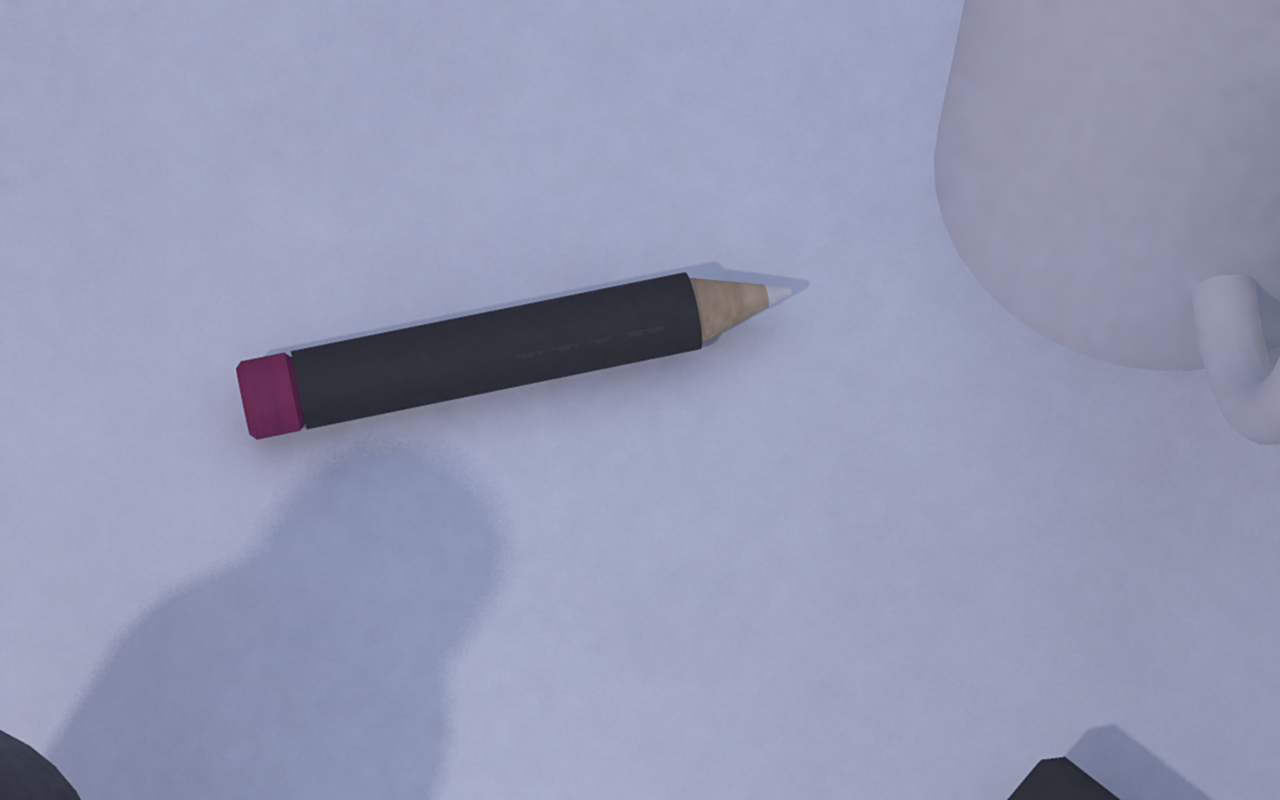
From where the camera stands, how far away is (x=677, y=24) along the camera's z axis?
0.49 m

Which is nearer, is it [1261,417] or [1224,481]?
[1261,417]

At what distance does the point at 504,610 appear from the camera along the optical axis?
44.3cm

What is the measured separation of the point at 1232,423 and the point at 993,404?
0.161ft

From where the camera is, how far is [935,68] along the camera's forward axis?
19.29 inches

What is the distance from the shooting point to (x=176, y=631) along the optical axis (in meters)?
0.44

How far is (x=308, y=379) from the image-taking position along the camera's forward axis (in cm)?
44.6

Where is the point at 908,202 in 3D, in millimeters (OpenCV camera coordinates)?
(46, -34, 478)

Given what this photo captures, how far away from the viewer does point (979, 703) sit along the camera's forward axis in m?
0.44

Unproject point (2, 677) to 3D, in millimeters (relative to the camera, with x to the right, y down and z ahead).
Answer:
(-99, 43, 436)

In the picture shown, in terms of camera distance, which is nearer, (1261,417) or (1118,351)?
(1261,417)

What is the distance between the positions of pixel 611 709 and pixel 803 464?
5.2 centimetres

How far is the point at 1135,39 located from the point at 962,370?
0.09 metres

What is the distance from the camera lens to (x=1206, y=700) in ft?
1.44

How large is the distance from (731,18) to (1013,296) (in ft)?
0.24

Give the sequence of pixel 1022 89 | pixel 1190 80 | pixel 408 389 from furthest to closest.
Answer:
pixel 408 389
pixel 1022 89
pixel 1190 80

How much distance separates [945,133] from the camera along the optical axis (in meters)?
0.47
